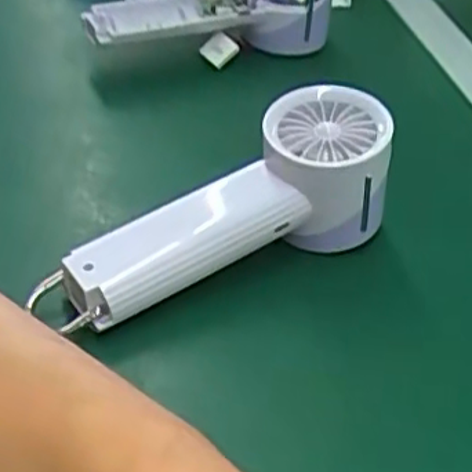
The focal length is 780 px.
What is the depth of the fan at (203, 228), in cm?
37.6
